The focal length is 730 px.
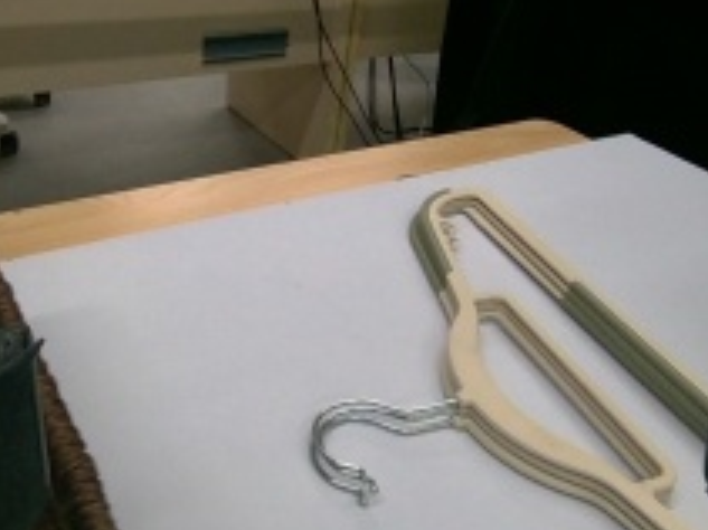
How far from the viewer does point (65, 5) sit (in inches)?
53.77

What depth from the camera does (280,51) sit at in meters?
1.679

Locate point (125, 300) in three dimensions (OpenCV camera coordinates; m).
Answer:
(-0.133, 0.021, 0.416)

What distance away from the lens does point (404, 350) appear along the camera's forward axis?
1.348ft

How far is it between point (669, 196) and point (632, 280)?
161 millimetres

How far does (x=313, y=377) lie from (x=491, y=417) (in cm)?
9.3

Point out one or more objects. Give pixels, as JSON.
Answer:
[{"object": "hanger", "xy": [565, 397]}]

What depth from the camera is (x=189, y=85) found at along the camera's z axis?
2373 mm

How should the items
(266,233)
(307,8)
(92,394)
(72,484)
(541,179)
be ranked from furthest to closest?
(307,8)
(541,179)
(266,233)
(92,394)
(72,484)

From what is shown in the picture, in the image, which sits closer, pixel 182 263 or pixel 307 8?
pixel 182 263

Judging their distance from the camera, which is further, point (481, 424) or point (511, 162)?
point (511, 162)

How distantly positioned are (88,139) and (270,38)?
63.6cm

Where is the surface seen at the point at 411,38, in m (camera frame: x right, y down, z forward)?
(0.137, -0.557, 1.854)

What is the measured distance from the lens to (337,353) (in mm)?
401

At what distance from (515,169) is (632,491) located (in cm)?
35.9

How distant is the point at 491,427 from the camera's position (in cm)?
35.9

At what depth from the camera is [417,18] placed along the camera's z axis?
1.833m

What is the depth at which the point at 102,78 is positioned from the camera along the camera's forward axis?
4.853ft
